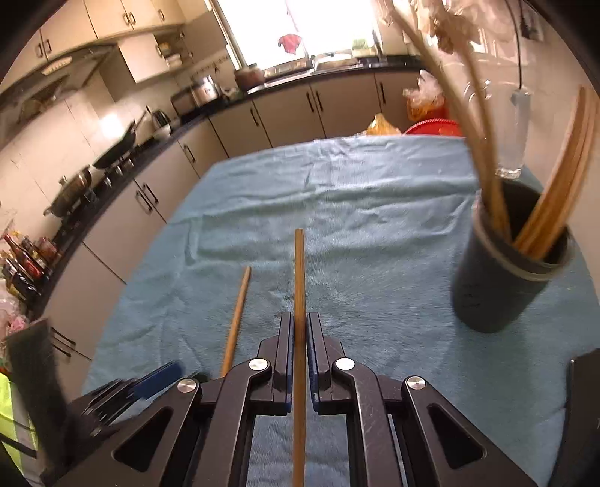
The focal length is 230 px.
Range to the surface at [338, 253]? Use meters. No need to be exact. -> 0.24 m
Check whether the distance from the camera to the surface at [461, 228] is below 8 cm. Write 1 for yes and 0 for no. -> 0
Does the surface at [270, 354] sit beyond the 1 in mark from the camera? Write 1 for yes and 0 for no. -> 1
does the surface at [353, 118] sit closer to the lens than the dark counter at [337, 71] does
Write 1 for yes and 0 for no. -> 0
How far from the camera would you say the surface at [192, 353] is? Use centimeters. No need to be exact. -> 21 cm
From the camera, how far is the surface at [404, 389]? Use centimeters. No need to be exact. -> 6 cm
